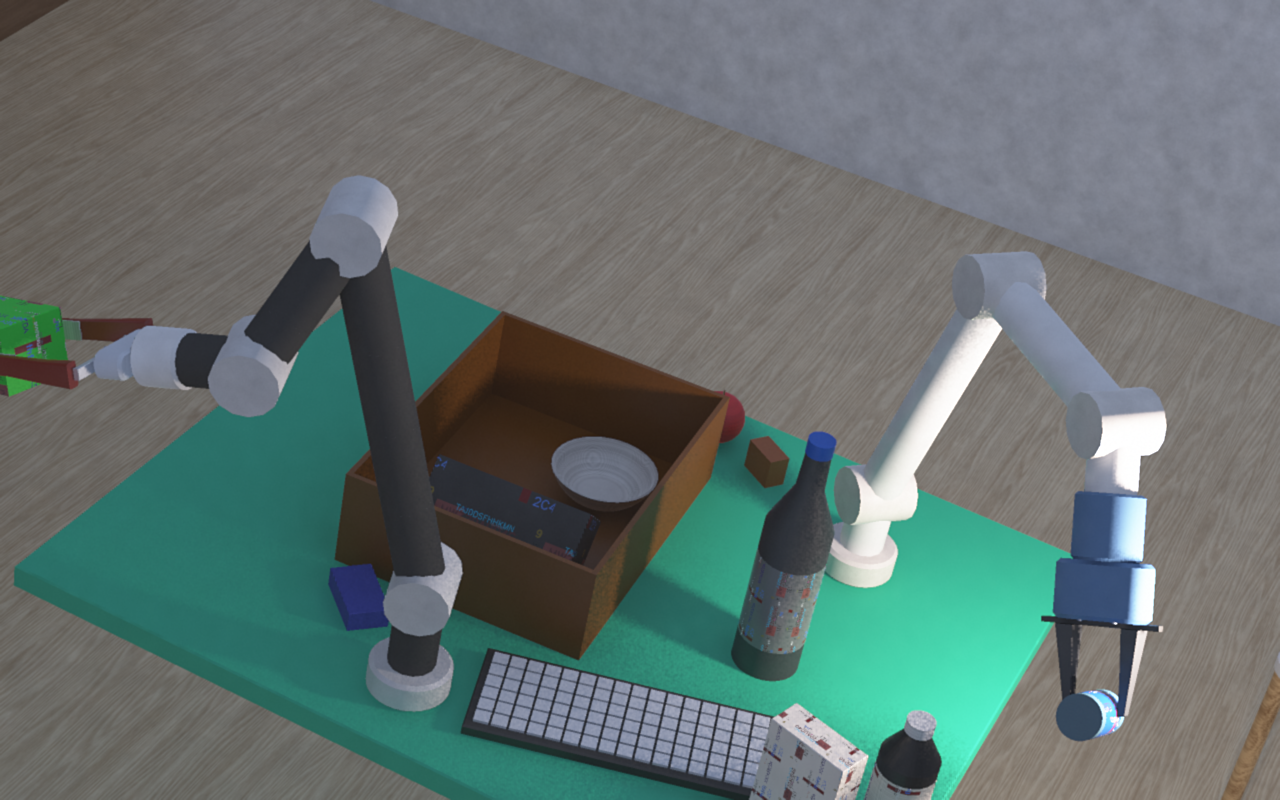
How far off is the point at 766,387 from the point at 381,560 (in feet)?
7.34

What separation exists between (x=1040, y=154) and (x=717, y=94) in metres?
0.76

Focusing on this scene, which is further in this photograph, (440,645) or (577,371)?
(577,371)

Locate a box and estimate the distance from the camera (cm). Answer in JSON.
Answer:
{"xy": [512, 510], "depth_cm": 277.3}

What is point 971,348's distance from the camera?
261.3 centimetres

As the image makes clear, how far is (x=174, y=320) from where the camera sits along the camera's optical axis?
15.533 feet

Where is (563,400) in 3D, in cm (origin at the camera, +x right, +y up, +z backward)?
(-9.3, -0.1, -303.5)

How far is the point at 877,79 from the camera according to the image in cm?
554.6

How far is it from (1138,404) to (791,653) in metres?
0.50

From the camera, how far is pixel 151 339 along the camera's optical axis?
2.35 m

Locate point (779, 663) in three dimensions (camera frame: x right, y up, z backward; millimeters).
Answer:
(152, -286, -2707)

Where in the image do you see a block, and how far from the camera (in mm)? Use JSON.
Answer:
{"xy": [766, 462], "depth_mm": 3000}

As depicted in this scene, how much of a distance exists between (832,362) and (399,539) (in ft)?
8.60

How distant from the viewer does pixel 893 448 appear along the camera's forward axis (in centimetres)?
276.2

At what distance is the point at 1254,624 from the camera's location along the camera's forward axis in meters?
4.54

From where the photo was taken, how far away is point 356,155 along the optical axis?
5.36 metres

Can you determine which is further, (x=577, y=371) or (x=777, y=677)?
(x=577, y=371)

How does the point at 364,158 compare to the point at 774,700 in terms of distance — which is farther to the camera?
the point at 364,158

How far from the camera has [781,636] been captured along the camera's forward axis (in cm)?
268.4
